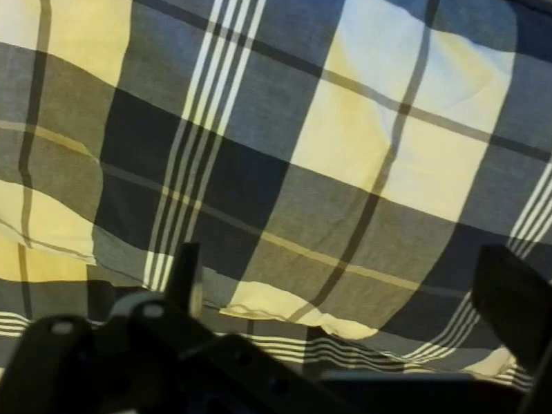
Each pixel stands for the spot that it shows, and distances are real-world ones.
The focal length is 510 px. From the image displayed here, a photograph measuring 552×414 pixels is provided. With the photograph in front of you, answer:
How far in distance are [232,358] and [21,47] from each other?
1.394 feet

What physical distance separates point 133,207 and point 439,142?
0.278 metres

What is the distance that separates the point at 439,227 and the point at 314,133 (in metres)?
0.140

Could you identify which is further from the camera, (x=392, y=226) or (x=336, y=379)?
(x=392, y=226)

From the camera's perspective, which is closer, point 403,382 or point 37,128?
point 403,382

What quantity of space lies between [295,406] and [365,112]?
0.366 meters

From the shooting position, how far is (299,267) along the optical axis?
47.5 centimetres

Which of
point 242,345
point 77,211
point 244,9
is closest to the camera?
point 242,345

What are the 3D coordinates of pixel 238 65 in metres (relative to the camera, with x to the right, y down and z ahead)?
(-0.031, -0.114, 0.406)

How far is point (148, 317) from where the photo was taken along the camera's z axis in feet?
0.363

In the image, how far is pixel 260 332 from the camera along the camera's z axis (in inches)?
27.95

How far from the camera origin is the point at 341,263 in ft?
1.531

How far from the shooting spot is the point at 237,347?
9.4 cm

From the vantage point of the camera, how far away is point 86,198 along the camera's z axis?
47.6cm

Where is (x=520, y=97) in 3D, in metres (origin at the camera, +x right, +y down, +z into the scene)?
(0.204, -0.092, 0.443)

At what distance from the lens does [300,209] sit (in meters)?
0.441

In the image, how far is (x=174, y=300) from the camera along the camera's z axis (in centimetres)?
12.2

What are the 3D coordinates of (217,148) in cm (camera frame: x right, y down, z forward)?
(-4.9, -4.9, 42.4)

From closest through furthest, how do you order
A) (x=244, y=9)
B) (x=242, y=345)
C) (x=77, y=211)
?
(x=242, y=345) → (x=244, y=9) → (x=77, y=211)

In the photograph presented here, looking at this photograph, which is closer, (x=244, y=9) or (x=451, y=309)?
(x=244, y=9)

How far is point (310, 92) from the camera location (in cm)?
41.6

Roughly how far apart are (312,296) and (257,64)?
227 millimetres

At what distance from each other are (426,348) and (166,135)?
35.8 centimetres
